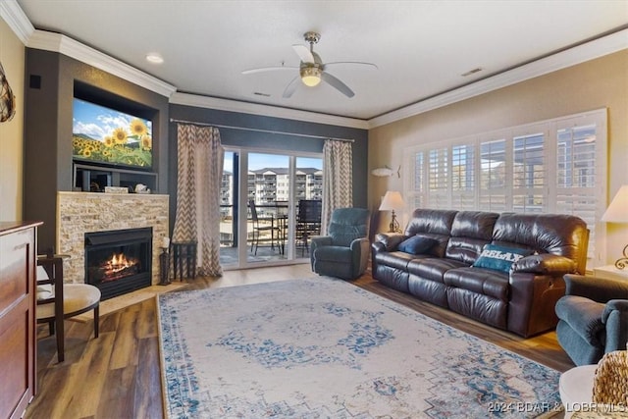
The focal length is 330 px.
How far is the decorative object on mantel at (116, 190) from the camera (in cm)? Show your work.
Edge pixels: (104, 189), (128, 190)
True size ≈ 29.9 cm
Apparent size = √((128 − 104)² + (190 − 189)²) = 24 px
Distance = focal length × true size ÷ apparent size = 330 × 29.9 ÷ 24 = 411.1 cm
